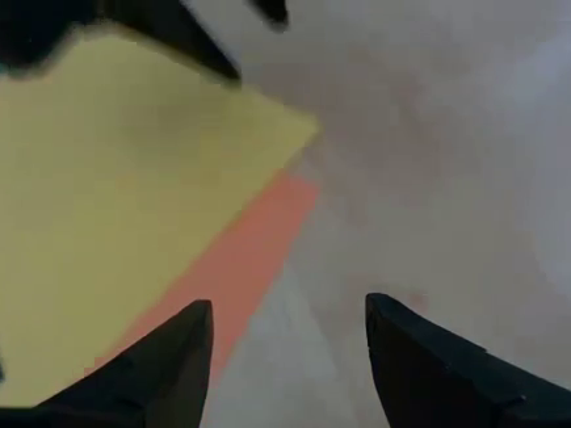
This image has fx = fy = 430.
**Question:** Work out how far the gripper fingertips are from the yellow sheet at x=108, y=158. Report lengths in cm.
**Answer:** approximately 17.1 centimetres

